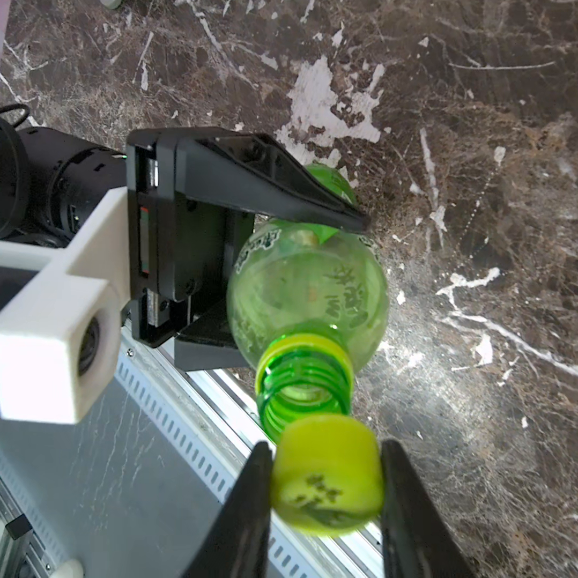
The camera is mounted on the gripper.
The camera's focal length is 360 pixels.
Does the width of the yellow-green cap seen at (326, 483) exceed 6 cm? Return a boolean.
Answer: false
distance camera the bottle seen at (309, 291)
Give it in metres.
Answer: 0.132 m
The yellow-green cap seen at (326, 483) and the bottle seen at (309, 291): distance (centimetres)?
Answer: 6.3 cm
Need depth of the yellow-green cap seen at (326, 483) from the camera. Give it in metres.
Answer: 0.080 m
